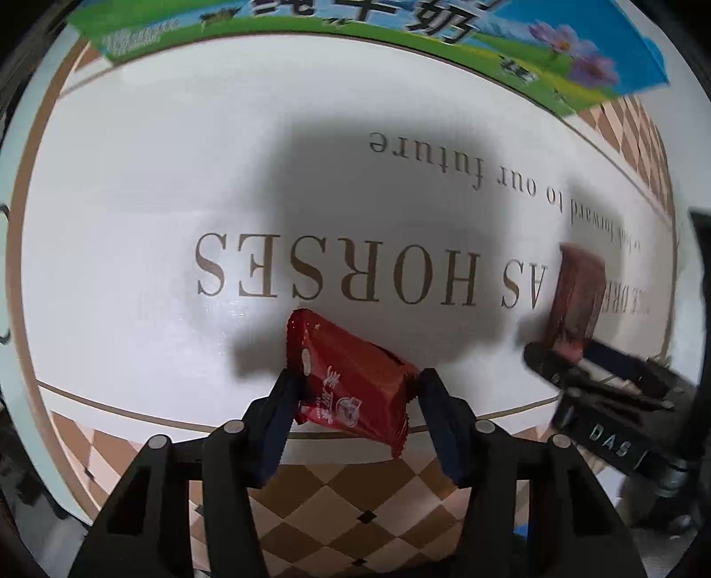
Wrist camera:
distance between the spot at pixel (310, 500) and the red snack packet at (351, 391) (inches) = 3
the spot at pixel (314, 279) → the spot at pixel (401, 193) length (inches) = 2
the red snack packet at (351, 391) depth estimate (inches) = 4
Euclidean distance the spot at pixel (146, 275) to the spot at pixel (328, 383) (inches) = 3
